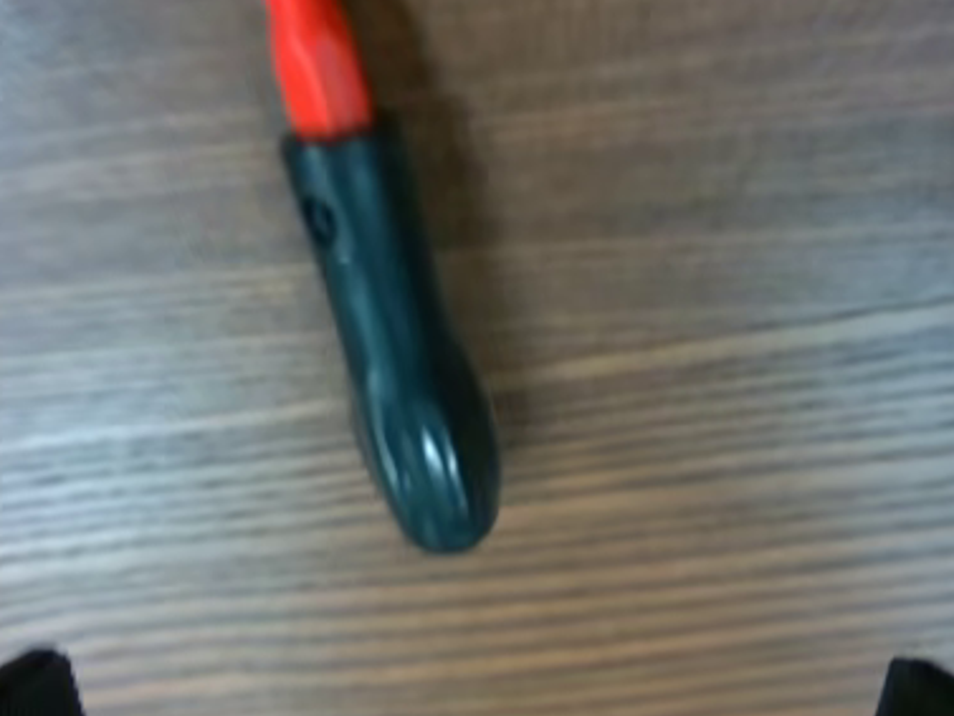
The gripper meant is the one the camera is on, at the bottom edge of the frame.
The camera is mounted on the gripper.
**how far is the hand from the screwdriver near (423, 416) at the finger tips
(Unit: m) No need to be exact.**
approx 0.05 m

